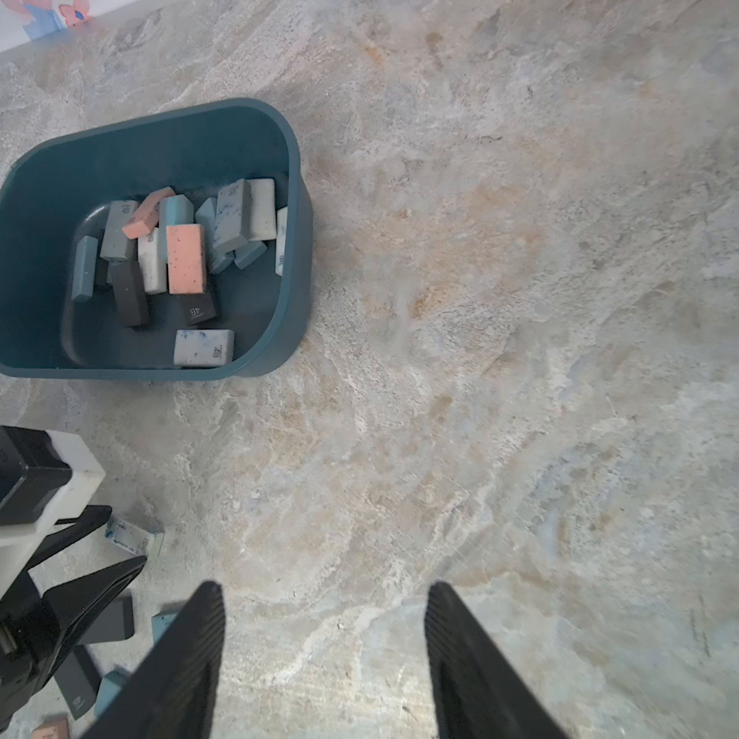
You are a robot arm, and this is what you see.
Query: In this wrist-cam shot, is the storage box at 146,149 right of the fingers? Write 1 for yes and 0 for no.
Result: 0
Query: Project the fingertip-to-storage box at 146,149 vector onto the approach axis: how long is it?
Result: 27 cm
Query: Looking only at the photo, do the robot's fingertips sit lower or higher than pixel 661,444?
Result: lower
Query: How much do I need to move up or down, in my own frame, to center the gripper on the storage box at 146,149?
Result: up by 9 cm
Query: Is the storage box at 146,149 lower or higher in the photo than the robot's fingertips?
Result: higher
